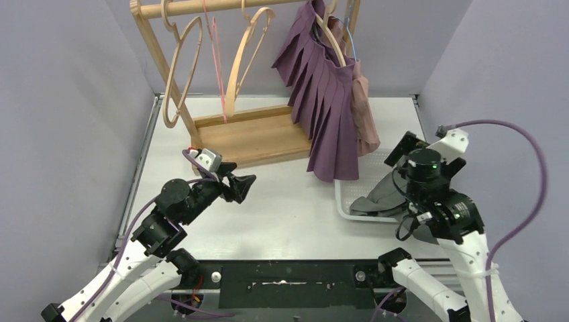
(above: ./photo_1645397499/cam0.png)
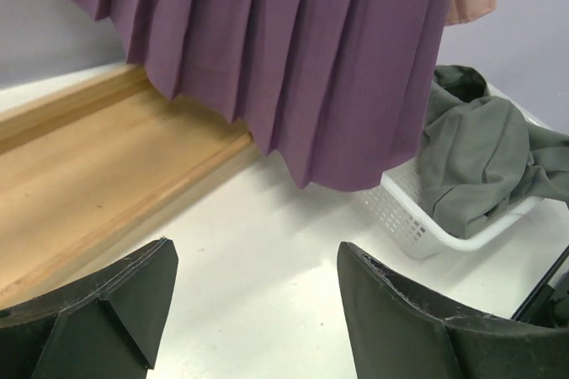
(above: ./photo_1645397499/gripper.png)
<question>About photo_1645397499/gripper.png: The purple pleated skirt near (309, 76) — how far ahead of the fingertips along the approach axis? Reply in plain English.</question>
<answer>Looks like 25.1 cm.</answer>
